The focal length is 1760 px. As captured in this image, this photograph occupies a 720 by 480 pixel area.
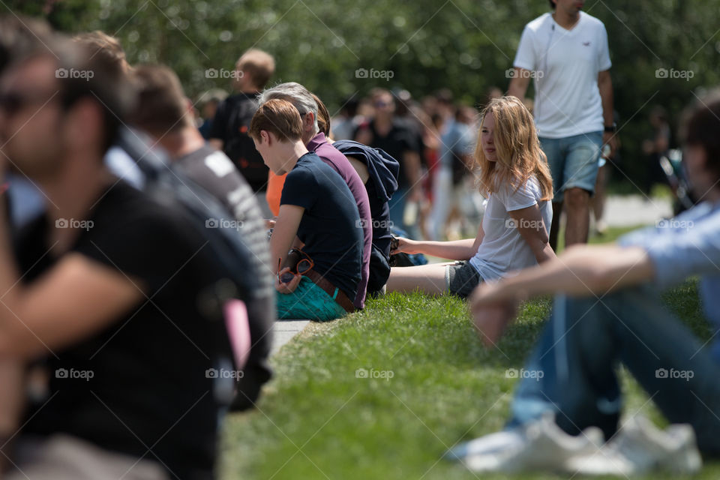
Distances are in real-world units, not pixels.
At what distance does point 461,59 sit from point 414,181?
30751mm

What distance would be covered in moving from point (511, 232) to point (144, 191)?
649 cm

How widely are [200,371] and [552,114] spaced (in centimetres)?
915

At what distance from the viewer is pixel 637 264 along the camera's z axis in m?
5.05

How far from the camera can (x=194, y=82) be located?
98.7 ft

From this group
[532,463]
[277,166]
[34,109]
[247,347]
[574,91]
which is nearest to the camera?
[34,109]

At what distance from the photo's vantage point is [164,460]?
439 centimetres

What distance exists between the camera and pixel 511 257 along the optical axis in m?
10.5

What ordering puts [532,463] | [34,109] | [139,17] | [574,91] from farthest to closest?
[139,17]
[574,91]
[532,463]
[34,109]

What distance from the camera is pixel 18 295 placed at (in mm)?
3951

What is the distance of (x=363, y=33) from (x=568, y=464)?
42474mm

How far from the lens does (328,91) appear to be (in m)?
44.6

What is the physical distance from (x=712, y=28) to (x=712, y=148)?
140ft

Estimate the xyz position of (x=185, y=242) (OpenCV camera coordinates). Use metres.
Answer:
(-0.41, 0.01, 4.11)

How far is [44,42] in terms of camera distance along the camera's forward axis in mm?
4312

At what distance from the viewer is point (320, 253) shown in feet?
34.2

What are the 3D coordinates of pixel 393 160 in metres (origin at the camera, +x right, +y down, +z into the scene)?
(0.24, -0.57, 12.49)

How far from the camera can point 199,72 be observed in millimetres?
29953

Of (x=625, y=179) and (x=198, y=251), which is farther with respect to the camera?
(x=625, y=179)

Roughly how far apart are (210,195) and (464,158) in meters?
21.3

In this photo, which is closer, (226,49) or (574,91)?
(574,91)

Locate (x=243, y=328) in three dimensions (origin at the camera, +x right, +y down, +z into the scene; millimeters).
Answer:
(-415, 314, 6250)

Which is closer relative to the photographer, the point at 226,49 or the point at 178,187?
the point at 178,187
